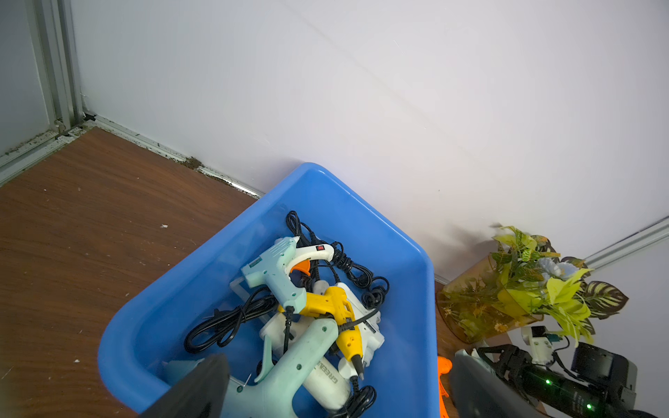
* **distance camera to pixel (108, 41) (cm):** 35.0
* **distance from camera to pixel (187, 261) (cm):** 21.4
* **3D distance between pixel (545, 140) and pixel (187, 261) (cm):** 59.8
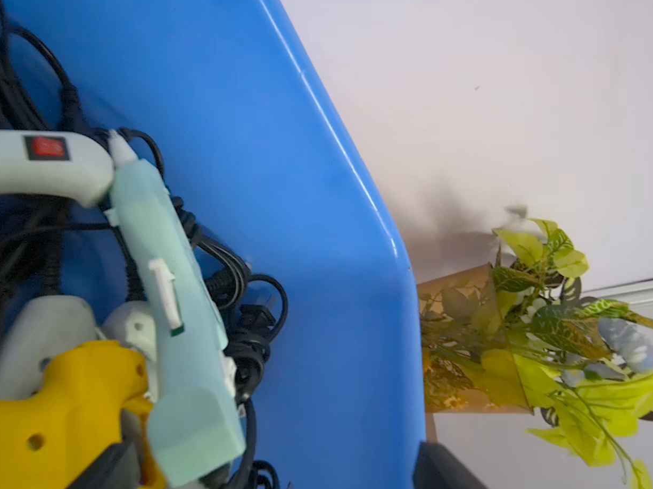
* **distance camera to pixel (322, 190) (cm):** 23.8
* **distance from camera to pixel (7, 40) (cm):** 14.0
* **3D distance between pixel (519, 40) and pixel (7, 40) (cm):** 30.4
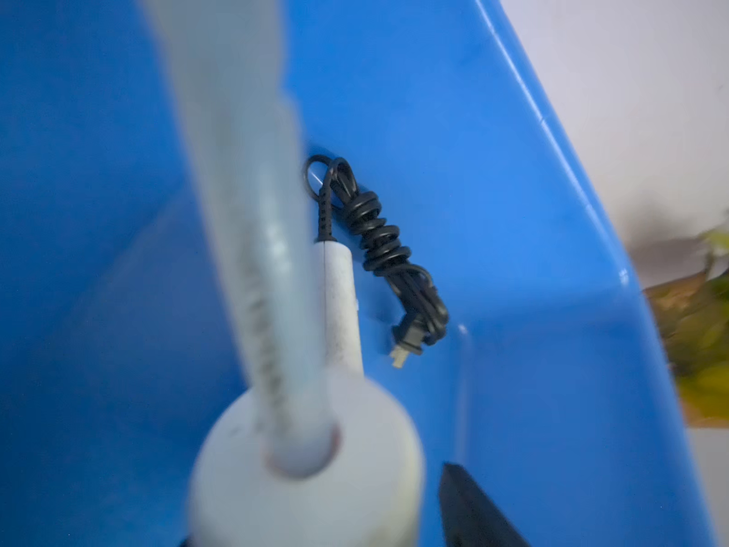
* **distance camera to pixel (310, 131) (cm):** 18.3
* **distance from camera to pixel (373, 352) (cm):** 20.1
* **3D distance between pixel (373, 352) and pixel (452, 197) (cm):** 10.6
